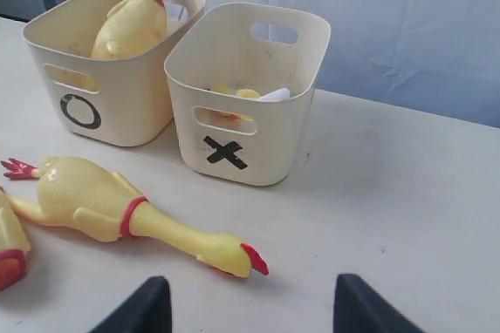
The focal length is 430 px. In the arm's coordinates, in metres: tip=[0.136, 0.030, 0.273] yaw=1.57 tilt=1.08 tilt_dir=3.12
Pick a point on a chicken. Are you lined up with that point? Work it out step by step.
Chicken: at (3, 246)
Where the gripper would land if lowered straight down: below the image
Offset right in the image ≈ -0.229 m
Offset up in the image ≈ 0.186 m
Image right, in the arm's axes = (cos(yaw), sin(yaw)) = (cos(1.57), sin(1.57)) = (0.001, 1.000)
Image up, in the arm's axes = (-sin(yaw), cos(yaw)) = (-1.000, 0.001)
Move = offset right × image right + offset up × image up = -0.229 × (0.001, 1.000) + 0.186 × (-1.000, 0.001) = (-0.186, -0.229) m
New position = tip + move = (0.136, 0.030) + (-0.186, -0.229) = (-0.050, -0.199) m
Length of the move = √((-0.186)² + (-0.229)²) = 0.295 m
Lined up (within 0.02 m)? 0.295 ≥ 0.02, so no
